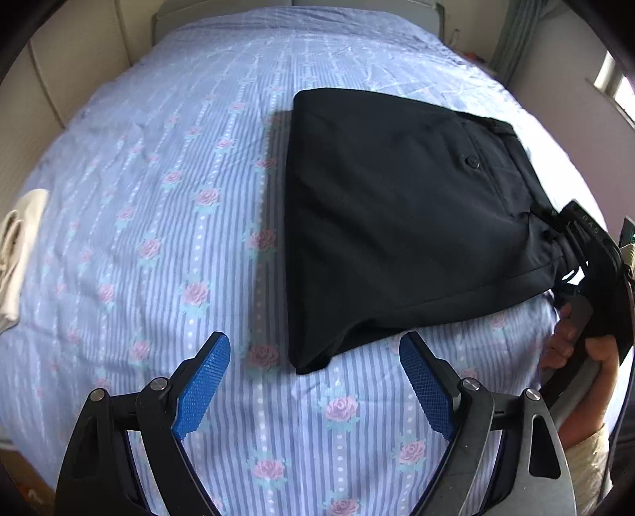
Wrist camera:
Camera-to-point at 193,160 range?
about 22.5 centimetres

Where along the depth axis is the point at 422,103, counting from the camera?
about 23.5 centimetres

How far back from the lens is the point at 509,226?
about 17.7 centimetres

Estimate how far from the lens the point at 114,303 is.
about 16.4 centimetres

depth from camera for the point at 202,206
about 19.8 centimetres

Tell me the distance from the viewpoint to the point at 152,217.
about 19.5 centimetres

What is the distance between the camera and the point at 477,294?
about 15.4 centimetres

